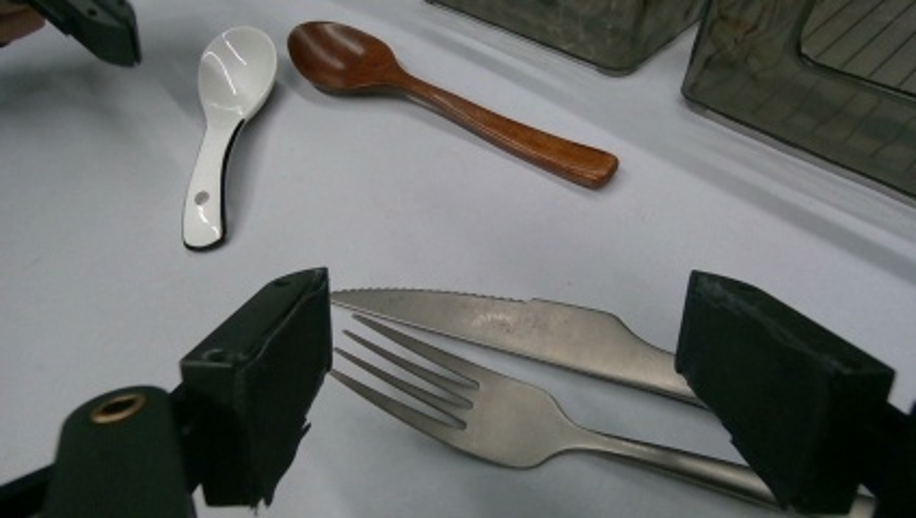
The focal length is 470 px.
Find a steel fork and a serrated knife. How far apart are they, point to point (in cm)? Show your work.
Steel fork: at (476, 402), depth ≈ 13.0 cm
Serrated knife: at (519, 329), depth ≈ 14.1 cm
Difference across the image ≈ 2.3 cm
Depth difference = 14.1 − 13.0 = 1.1 cm
Total distance = √(difference across the image² + depth difference²) = √(2.3² + 1.1²) = 2.5 cm
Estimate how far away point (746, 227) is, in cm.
15.2
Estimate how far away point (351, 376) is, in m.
0.141
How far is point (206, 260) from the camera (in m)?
0.180
